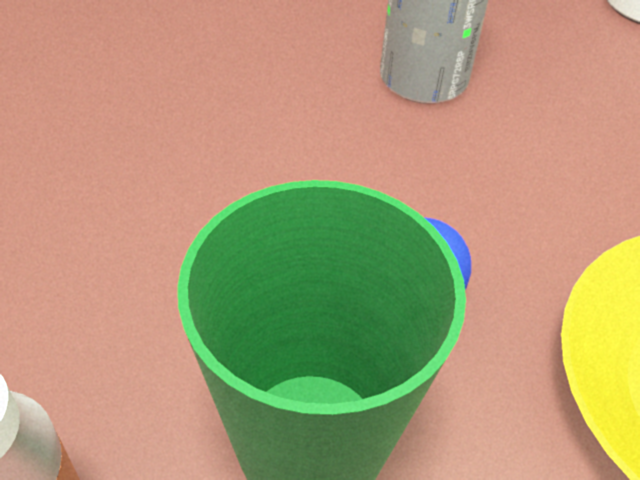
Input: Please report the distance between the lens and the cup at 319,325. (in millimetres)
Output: 303mm
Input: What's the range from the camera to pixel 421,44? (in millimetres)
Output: 412mm
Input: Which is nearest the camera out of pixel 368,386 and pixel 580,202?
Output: pixel 368,386
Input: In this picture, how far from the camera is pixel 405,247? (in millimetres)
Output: 257mm
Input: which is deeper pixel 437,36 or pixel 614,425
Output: pixel 437,36
